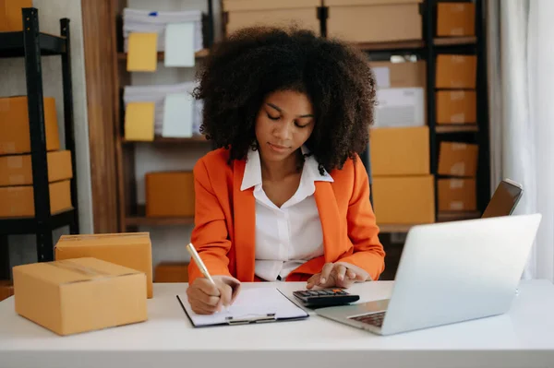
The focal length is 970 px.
> In this picture, how far from the camera is the clipboard at (249, 309)? Tell me briefly.
Around 1.92 m.
